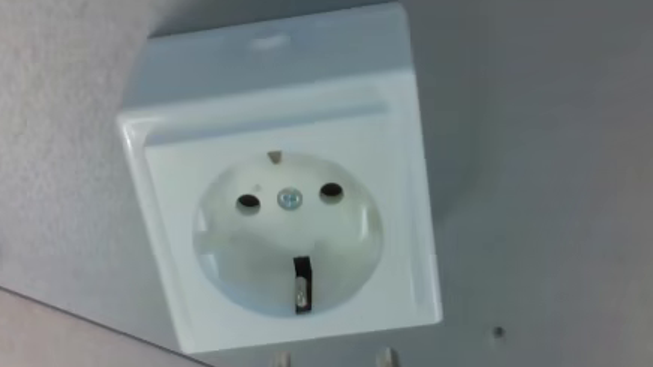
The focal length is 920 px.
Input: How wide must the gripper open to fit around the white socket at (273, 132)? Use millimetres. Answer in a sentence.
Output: For the white socket at (273, 132), the width is 59 mm.
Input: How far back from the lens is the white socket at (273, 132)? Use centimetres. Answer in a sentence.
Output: The range from the camera to the white socket at (273, 132) is 18.0 cm.
